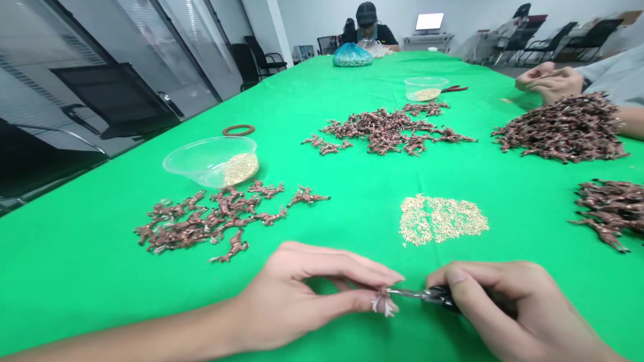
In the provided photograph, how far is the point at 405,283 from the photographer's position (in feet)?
0.547

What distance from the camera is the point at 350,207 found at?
268mm

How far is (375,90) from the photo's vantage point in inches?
30.39

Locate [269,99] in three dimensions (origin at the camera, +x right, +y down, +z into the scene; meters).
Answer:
(-0.198, -0.415, 0.786)

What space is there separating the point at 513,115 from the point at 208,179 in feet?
2.562

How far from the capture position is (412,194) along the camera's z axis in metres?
0.272

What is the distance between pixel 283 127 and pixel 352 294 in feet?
1.735

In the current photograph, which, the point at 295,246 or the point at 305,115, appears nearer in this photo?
the point at 295,246

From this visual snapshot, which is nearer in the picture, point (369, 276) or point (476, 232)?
point (369, 276)

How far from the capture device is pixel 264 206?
297mm

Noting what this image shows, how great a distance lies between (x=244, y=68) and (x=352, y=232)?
225.8 centimetres

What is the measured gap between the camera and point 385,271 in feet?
0.461

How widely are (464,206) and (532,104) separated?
0.651 meters

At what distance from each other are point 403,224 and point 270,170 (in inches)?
10.58

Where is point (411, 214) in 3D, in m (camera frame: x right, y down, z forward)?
(0.124, 0.061, 0.240)

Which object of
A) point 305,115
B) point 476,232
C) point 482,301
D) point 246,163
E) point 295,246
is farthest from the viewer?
point 305,115

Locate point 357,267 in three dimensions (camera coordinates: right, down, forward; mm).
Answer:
(27, 87, 132)

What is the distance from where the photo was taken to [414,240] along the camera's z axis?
0.683ft

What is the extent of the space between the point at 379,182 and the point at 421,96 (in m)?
0.568

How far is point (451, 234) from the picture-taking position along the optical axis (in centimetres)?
20.6

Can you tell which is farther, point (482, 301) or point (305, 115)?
point (305, 115)

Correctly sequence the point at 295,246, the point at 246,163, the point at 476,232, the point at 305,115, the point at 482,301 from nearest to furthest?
the point at 482,301 → the point at 295,246 → the point at 476,232 → the point at 246,163 → the point at 305,115

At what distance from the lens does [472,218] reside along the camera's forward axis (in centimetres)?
21.9
